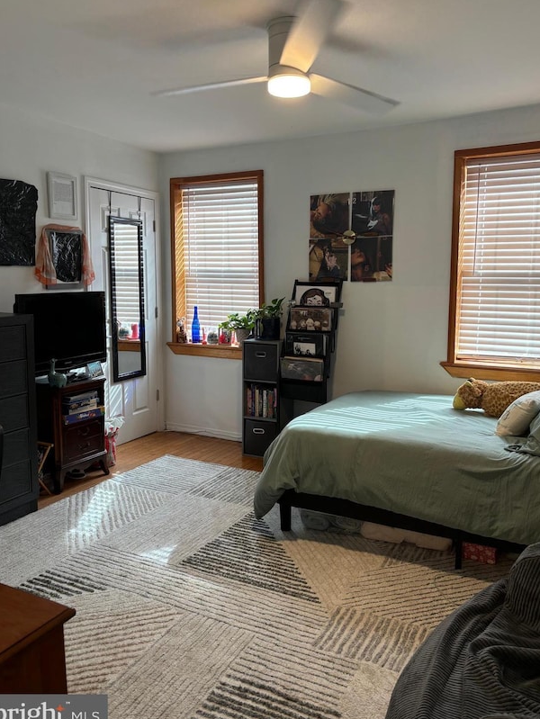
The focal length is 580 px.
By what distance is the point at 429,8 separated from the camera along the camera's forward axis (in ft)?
7.79

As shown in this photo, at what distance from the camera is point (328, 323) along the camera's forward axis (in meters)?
4.51

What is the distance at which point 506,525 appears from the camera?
105 inches

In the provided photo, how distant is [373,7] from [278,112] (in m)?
1.59

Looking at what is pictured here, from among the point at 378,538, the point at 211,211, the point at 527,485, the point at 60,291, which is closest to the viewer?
the point at 527,485

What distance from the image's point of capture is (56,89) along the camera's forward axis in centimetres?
343

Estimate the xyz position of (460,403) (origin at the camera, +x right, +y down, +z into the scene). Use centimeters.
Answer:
(122, 28, 371)

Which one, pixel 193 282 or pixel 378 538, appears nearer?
pixel 378 538

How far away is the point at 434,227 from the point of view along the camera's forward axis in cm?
421

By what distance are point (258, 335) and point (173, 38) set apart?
97.2 inches

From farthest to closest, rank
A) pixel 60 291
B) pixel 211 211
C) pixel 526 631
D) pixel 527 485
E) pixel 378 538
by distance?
1. pixel 211 211
2. pixel 60 291
3. pixel 378 538
4. pixel 527 485
5. pixel 526 631

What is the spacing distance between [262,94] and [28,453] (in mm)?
2608

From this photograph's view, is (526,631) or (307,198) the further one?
(307,198)

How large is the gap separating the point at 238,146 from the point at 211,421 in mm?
2456

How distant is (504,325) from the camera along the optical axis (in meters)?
4.08

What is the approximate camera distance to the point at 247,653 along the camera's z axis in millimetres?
2277

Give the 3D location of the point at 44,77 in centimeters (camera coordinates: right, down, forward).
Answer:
(-127, -159, 323)

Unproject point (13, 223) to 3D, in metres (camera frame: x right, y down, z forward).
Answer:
(-1.73, -0.91, 3.86)

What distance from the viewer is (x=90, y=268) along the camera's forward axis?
446 cm

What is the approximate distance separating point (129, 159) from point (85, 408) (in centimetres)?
221

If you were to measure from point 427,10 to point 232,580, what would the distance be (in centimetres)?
271

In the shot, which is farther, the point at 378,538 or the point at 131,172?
the point at 131,172

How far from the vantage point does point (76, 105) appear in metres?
3.75
